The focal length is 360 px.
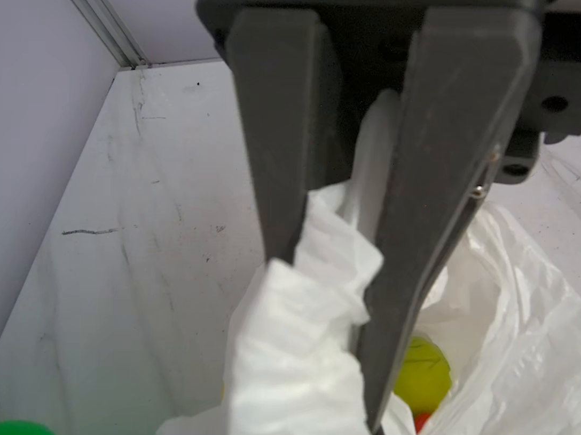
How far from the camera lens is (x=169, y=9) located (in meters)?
0.612

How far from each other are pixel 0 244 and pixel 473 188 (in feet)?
1.775

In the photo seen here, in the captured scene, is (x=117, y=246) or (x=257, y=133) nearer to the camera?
(x=257, y=133)

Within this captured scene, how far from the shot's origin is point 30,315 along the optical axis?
445 mm

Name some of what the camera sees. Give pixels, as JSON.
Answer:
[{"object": "yellow-green fruit", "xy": [424, 373]}]

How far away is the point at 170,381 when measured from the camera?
0.361 meters

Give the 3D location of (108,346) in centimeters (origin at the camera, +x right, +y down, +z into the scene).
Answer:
(-17.7, 12.3, 39.9)

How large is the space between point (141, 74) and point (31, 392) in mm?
430

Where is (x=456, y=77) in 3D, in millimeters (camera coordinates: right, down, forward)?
(28, -22, 59)

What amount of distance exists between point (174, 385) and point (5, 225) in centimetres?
28.0

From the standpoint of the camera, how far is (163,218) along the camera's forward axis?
0.466 metres

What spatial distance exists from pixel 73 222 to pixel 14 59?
194 millimetres

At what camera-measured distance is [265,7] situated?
77 millimetres

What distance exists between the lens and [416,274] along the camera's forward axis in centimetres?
6.3

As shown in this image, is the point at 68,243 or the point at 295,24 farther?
the point at 68,243

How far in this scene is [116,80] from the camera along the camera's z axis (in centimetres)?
63.3

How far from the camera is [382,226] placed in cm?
6.6

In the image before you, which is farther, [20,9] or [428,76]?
[20,9]
